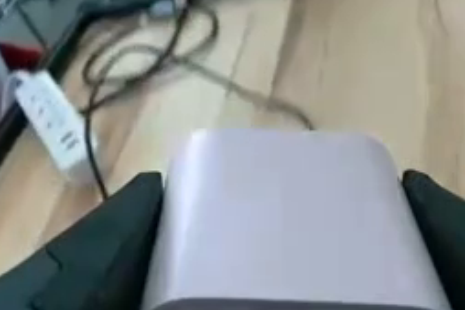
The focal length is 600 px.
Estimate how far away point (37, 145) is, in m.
0.622
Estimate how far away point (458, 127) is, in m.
0.426
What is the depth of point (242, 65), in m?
0.591
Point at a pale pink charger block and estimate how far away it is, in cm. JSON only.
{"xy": [290, 255], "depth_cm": 8.5}
